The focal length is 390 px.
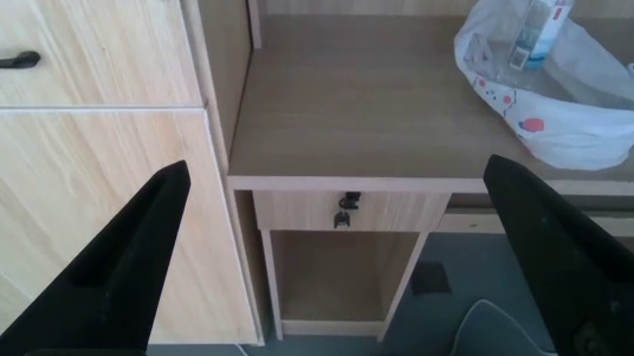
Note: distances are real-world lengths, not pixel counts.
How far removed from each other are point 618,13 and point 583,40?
338mm

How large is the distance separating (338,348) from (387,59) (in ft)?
2.539

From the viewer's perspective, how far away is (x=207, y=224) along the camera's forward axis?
0.603 m

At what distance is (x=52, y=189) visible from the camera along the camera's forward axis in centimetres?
53.3

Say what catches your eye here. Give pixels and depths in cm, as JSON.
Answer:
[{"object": "cupboard", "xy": [51, 205], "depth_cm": 55.6}]

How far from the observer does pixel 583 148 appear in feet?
1.755

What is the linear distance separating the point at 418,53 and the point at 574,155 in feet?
1.086

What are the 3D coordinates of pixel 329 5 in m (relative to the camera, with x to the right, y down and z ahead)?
(0.025, -0.360, 0.818)

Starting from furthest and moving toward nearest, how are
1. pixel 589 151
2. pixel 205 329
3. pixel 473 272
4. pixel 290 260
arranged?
pixel 473 272
pixel 290 260
pixel 205 329
pixel 589 151

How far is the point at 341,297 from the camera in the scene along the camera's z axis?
1040 mm

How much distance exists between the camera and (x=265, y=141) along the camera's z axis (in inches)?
22.75

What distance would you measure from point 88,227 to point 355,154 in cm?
44.2

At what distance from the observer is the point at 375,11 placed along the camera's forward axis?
2.716 feet

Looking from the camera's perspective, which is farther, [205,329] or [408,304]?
[408,304]

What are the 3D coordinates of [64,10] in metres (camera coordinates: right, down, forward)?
(-0.240, -0.160, 0.357)

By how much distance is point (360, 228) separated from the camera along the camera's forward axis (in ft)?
2.115

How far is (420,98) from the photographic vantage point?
0.658m

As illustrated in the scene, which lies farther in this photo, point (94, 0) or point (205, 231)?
point (205, 231)
